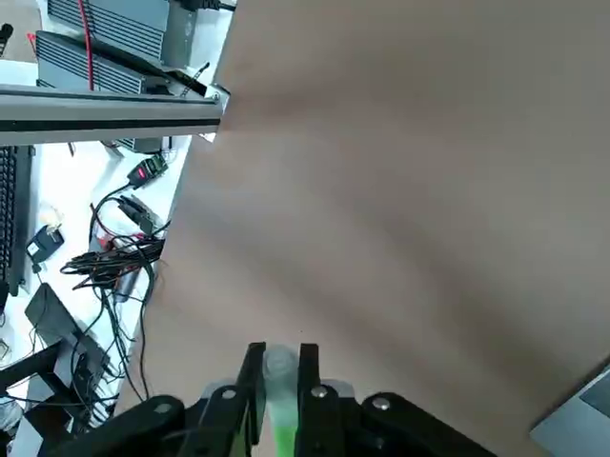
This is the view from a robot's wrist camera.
Input: How much extra distance from the camera does the spot at pixel (171, 89) have compared with the spot at pixel (580, 434)?
a: 12 centimeters b: 3 centimeters c: 23 centimeters d: 6 centimeters
Output: a: 12 centimeters
Input: How much extra distance from the camera does the spot at pixel (52, 174) have compared with the spot at pixel (297, 281)?
a: 15 centimeters b: 11 centimeters c: 21 centimeters d: 30 centimeters
Output: c: 21 centimeters
Input: How much extra distance from the camera does the spot at pixel (194, 92) have compared with the spot at pixel (570, 248)?
a: 16 centimeters b: 9 centimeters
Output: a: 16 centimeters
